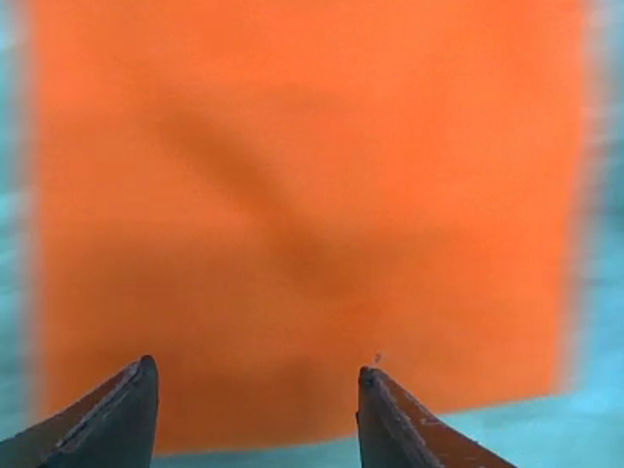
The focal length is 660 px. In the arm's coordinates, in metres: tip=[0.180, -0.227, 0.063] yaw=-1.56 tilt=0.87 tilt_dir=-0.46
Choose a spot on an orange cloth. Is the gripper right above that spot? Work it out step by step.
Orange cloth: at (312, 115)
Spot straight below the gripper: (185, 341)
Gap right in the image: about 0.039 m
Gap up in the image: about 0.067 m
Image right, in the arm's axes = (cos(yaw), sin(yaw)) = (cos(-1.56), sin(-1.56)) = (0.011, -1.000)
Image up, in the arm's axes = (-sin(yaw), cos(yaw)) = (1.000, 0.011)
Move = gap right * image right + gap up * image up = 0.039 * (0.011, -1.000) + 0.067 * (1.000, 0.011) = (0.067, -0.038) m
Goal = tip + move = (0.180, -0.227) + (0.067, -0.038) = (0.247, -0.265) m
Length of the move = sqrt(0.067^2 + (-0.038)^2) = 0.077 m
Lined up (within 0.02 m)? 0.077 >= 0.02, so no
